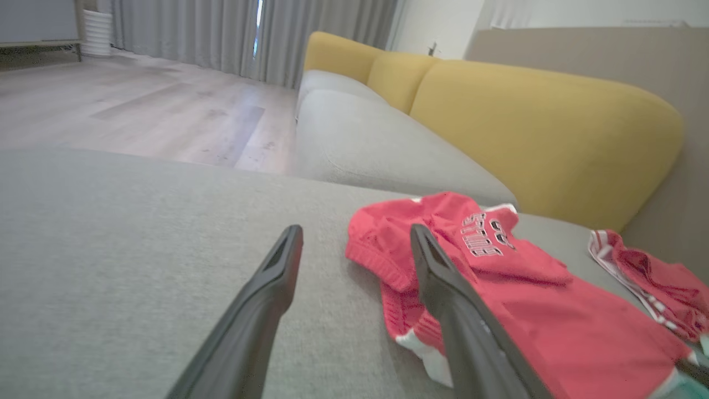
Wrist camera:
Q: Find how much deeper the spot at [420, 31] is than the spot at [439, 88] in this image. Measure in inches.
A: Depth difference is 41.0 inches.
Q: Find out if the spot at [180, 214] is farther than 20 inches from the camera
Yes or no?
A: no
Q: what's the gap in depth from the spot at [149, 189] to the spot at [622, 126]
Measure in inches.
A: I'd say 12.6 inches.
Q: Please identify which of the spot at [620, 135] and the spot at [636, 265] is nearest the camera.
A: The nearer one is the spot at [636, 265].
